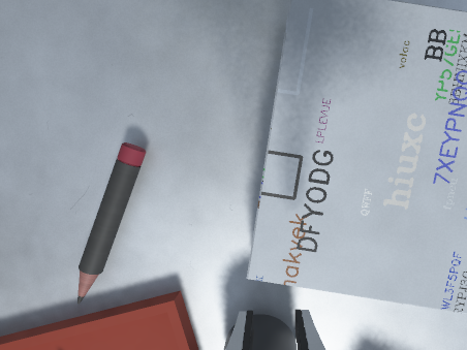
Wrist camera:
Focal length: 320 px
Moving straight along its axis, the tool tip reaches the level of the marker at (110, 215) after 2.8 inches.
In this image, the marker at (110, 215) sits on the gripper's left.
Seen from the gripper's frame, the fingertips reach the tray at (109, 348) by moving 4.0 inches left, 2.6 inches down and 3.1 inches forward.
